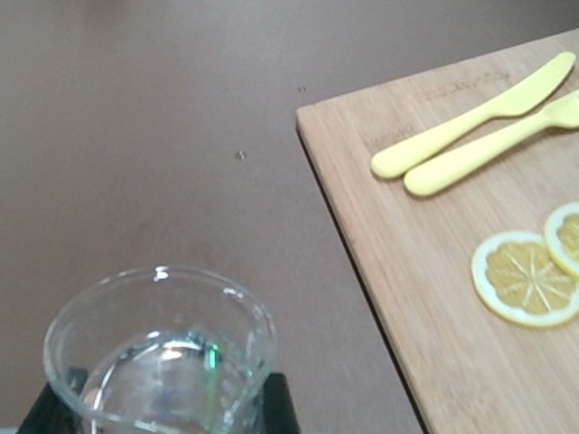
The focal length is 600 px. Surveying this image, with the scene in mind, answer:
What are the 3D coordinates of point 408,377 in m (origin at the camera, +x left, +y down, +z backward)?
(-0.061, 0.084, -0.330)

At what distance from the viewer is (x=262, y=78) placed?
50.4 cm

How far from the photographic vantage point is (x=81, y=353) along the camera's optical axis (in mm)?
197

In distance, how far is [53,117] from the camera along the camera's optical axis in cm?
50.5

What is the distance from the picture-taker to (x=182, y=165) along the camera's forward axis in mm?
454

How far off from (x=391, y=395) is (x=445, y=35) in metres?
0.312

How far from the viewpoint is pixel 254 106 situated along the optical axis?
0.483 metres

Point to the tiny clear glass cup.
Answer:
(161, 409)

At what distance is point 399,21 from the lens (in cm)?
52.9

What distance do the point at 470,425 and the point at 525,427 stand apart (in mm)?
24

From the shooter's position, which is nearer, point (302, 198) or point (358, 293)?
point (358, 293)

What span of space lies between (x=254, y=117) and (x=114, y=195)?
0.126 metres

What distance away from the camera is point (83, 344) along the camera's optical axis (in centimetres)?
20.1

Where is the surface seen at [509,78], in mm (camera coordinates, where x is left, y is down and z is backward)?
(-155, -99, -446)

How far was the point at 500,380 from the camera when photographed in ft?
1.049

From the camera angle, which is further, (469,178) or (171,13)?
(171,13)

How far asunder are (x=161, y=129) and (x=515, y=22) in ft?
0.995
